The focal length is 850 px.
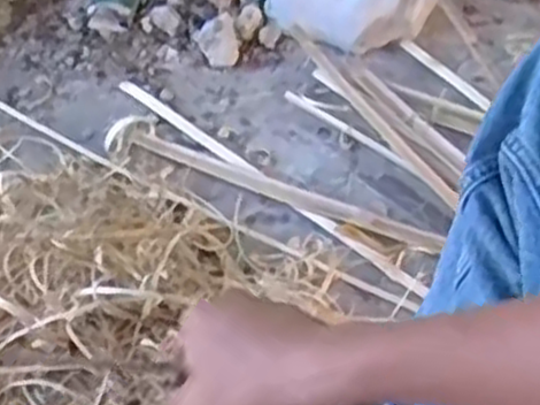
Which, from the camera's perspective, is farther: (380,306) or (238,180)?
(238,180)

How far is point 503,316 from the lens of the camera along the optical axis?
1.333ft

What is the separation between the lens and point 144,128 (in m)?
1.180

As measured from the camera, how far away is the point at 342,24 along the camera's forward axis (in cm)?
126.4

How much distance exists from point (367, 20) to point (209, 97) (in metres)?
0.260

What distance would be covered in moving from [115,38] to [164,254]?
1.720 ft

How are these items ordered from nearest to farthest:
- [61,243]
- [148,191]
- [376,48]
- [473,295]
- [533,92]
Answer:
[533,92]
[473,295]
[61,243]
[148,191]
[376,48]

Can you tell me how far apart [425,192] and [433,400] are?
670 millimetres

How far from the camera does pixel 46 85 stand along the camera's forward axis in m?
1.290

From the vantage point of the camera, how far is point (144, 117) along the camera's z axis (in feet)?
3.971

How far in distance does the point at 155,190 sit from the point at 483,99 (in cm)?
46.9

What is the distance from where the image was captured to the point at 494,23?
4.317 feet

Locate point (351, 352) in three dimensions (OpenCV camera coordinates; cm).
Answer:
(4.2, 7.7, 43.4)

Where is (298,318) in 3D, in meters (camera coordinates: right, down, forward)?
(0.016, 0.064, 0.470)

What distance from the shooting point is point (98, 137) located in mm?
1196

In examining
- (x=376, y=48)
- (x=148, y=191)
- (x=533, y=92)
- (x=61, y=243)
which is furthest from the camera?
(x=376, y=48)

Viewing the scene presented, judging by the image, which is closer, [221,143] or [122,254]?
[122,254]

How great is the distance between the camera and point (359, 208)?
104.2cm

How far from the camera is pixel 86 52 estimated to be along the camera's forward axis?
1.334 meters

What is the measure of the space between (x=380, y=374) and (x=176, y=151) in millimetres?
777

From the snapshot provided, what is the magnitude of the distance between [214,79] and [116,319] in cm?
48.0

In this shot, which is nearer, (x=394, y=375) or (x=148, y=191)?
(x=394, y=375)

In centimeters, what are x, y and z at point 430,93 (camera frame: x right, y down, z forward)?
(22.5, -15.2, 118.8)
